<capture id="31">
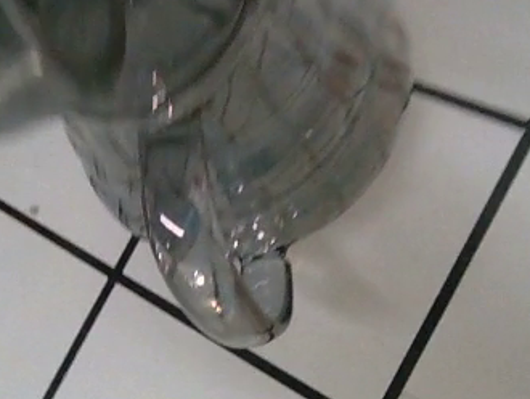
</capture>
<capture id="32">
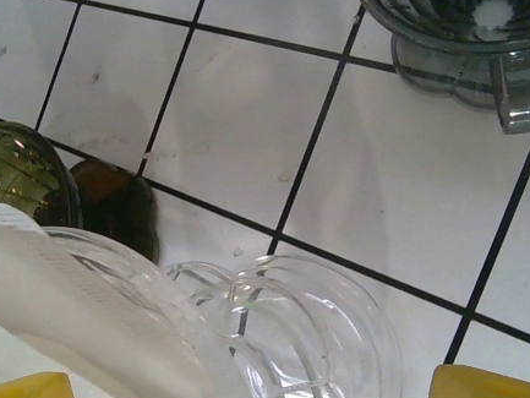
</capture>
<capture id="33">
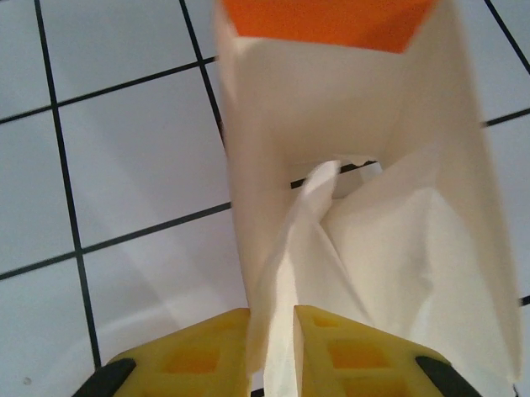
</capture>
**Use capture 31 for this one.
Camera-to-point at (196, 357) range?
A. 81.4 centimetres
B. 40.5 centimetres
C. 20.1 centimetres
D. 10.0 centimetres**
C.

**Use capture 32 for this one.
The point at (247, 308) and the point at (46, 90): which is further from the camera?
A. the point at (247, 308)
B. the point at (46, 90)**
B.

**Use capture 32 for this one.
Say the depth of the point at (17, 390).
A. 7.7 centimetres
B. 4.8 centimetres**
A.

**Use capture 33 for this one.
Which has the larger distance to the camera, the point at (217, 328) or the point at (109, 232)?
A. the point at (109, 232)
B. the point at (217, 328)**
A.

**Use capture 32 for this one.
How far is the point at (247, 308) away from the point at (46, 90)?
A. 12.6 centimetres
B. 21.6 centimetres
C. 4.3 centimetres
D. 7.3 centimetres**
B.

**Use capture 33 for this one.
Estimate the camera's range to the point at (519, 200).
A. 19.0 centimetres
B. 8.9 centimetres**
A.

